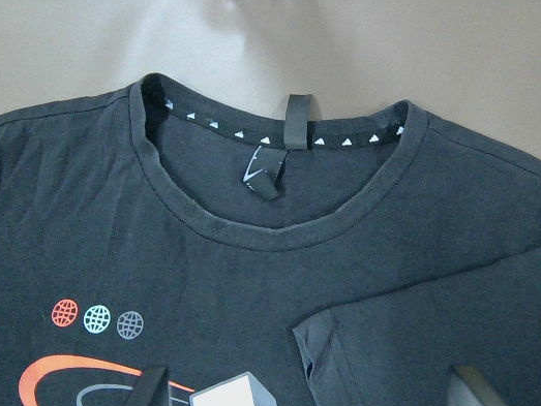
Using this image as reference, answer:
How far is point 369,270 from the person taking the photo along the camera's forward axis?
30.5cm

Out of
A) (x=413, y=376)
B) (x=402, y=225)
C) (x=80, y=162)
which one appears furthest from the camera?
(x=80, y=162)

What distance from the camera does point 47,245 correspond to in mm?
334

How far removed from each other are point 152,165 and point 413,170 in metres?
0.181

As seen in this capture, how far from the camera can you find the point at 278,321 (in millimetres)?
300

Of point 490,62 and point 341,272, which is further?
point 490,62

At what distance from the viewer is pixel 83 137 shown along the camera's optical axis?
36.1 cm

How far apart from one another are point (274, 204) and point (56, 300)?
0.523 ft

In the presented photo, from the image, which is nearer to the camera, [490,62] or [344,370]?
[344,370]

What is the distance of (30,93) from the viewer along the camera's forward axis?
0.378 m

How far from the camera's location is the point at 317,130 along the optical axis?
1.119 ft

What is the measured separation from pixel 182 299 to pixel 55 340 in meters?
0.086

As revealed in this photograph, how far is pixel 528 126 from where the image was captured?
0.334 meters

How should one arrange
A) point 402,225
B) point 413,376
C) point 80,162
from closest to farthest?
point 413,376
point 402,225
point 80,162

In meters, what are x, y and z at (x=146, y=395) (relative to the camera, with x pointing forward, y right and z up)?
(0.122, -0.032, -0.049)

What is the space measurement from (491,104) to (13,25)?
15.35 inches

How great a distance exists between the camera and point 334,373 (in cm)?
28.2

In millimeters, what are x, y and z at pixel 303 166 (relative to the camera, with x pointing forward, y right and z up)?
(338, 23, 26)

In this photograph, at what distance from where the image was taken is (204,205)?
13.17 inches

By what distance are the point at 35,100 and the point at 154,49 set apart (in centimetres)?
10.2

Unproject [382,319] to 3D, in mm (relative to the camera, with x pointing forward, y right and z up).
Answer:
(290, 68, -71)

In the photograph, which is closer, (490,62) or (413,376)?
(413,376)

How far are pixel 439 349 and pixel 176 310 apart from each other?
0.163m
